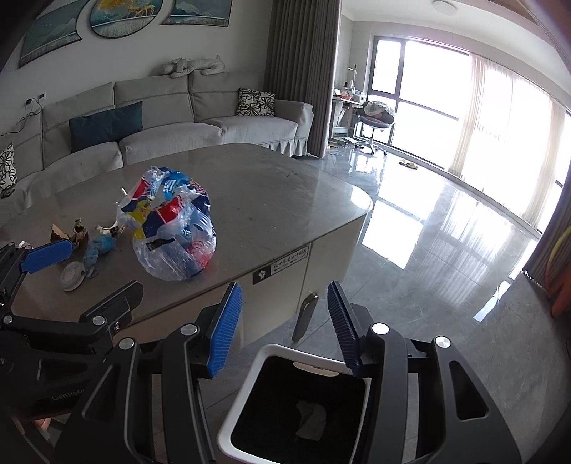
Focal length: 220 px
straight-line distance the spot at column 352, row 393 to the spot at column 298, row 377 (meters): 0.118
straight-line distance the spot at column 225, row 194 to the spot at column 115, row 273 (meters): 0.288
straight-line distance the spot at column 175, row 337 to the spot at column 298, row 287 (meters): 0.383
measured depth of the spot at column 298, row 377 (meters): 0.372
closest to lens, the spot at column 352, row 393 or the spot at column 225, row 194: spot at column 352, row 393
